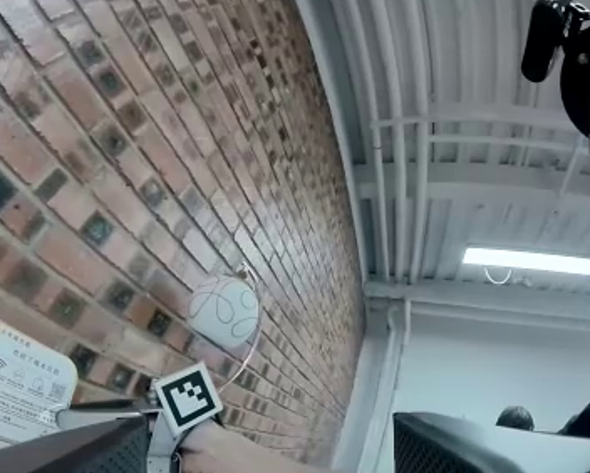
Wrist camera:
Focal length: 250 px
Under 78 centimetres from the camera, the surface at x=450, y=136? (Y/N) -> N
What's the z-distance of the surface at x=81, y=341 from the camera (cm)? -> 27.9 centimetres
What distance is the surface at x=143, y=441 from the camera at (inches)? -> 2.3 inches
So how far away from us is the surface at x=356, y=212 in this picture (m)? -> 1.974 metres
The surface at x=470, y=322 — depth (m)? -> 2.641 metres
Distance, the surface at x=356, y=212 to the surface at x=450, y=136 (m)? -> 0.837 metres
